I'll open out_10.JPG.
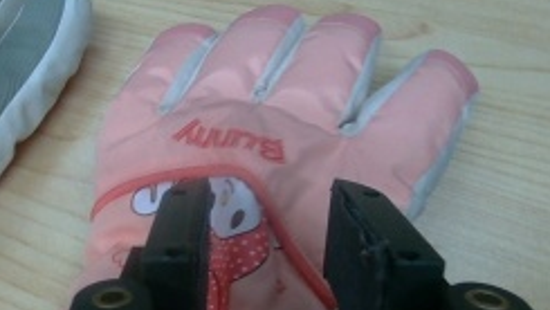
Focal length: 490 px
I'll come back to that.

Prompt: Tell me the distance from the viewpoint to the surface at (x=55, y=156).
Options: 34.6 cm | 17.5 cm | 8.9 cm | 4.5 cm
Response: 17.5 cm

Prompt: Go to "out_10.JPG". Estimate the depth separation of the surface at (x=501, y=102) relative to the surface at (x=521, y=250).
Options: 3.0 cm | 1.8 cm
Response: 3.0 cm

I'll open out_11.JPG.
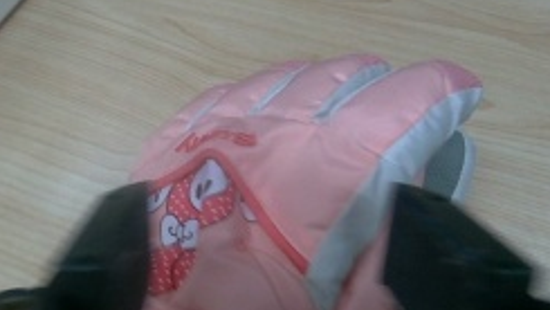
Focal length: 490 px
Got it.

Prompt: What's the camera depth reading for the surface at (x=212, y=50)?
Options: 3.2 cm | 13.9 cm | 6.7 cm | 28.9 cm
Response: 28.9 cm

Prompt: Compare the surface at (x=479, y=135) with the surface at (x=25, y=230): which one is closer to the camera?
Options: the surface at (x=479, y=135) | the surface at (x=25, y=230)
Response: the surface at (x=25, y=230)

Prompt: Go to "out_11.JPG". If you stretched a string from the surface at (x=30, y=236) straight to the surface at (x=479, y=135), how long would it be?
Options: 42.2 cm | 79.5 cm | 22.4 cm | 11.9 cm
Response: 22.4 cm

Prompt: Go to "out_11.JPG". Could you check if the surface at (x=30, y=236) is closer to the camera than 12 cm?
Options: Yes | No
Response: No

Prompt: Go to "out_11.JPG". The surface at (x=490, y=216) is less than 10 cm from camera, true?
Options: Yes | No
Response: No

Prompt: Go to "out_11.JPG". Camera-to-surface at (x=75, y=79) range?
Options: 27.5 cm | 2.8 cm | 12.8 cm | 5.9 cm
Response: 27.5 cm

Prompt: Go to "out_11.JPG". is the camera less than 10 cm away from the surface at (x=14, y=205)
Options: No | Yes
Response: No

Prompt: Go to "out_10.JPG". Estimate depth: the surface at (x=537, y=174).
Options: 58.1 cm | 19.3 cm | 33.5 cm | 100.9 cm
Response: 19.3 cm

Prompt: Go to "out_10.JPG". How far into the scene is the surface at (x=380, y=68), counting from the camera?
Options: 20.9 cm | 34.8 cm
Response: 20.9 cm

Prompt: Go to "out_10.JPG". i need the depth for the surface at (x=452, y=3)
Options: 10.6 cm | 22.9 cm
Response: 22.9 cm

